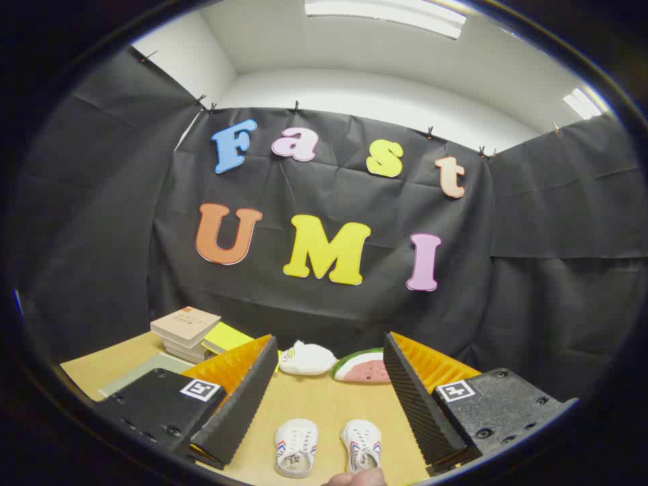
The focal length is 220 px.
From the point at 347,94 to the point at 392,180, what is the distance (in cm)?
70.2

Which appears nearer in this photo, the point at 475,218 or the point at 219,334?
the point at 219,334

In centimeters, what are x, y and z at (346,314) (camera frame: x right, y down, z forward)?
(9.6, 35.6, 90.0)

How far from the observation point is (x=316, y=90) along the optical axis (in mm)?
993

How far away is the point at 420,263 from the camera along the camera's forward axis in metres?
0.940

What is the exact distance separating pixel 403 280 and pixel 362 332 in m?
0.332

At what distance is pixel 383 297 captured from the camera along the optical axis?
0.916 m

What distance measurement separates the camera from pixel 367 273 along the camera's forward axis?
0.933 metres

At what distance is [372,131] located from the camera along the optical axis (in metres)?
0.984

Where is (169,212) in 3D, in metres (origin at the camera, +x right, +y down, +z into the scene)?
(-0.794, -0.180, 0.893)

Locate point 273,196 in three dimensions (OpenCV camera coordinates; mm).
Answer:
(-230, -245, 956)

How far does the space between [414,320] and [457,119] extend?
144.7 centimetres

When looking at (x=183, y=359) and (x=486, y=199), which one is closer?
(x=183, y=359)

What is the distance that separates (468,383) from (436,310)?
1.035m

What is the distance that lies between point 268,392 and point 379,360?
37.3cm

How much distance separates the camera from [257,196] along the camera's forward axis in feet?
3.131

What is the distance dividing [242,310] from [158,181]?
0.884 metres

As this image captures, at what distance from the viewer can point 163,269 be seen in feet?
2.937

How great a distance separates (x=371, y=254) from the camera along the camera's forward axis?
3.097 feet

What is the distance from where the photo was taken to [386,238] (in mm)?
953

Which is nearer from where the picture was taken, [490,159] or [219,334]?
[219,334]
